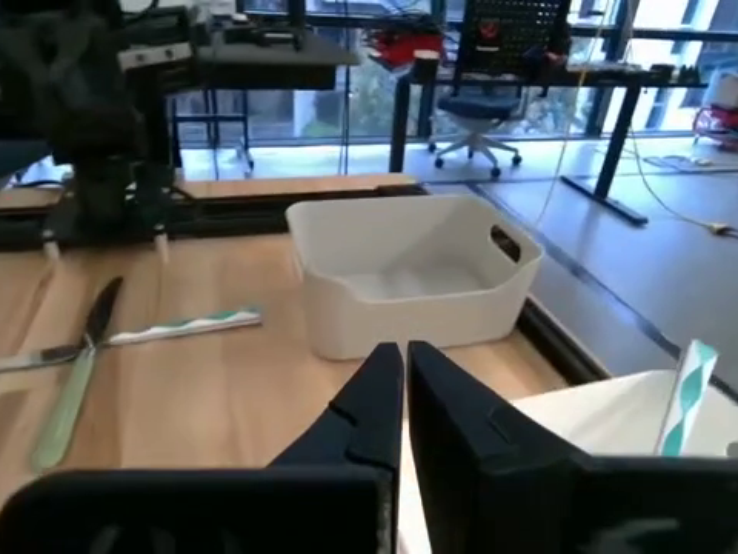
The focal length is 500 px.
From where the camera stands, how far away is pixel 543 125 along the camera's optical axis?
148.37 inches

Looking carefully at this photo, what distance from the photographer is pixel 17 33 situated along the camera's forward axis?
30.0cm

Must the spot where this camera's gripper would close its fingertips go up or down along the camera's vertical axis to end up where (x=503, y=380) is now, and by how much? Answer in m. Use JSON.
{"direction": "down", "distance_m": 0.061}

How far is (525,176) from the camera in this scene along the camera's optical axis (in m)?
3.416

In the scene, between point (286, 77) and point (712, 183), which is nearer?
point (286, 77)

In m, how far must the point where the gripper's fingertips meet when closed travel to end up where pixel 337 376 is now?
0.281

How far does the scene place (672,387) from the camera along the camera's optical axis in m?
0.276

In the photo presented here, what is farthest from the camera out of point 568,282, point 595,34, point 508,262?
point 595,34

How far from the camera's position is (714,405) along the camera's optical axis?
26.9 centimetres

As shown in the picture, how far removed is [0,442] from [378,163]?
9.950 ft

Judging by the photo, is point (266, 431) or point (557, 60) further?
point (557, 60)

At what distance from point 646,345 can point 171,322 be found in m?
1.808

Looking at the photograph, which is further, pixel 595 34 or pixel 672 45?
pixel 672 45

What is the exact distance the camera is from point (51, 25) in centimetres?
30.8

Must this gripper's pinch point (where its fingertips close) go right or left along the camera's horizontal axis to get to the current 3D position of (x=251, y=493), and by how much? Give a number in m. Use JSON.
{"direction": "left", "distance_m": 0.016}

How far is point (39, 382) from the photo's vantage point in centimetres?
35.5

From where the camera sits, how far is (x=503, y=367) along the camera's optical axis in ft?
1.325

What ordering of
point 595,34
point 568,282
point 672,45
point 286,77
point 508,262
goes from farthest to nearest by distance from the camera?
point 672,45 > point 595,34 > point 568,282 > point 286,77 > point 508,262

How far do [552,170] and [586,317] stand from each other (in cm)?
194.5

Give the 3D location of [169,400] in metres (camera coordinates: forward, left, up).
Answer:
(0.349, 0.141, -0.088)

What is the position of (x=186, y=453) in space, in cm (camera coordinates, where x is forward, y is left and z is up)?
(31.2, 11.5, -11.1)

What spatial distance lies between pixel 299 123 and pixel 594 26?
81.98 inches

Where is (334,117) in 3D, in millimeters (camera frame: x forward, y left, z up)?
(3392, 236, 1078)

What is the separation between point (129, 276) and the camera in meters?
0.486

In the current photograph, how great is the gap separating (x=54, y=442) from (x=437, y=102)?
3332 mm

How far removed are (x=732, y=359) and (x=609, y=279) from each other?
576 millimetres

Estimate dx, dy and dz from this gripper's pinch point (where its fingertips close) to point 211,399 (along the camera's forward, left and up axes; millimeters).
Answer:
(244, 120, -68)
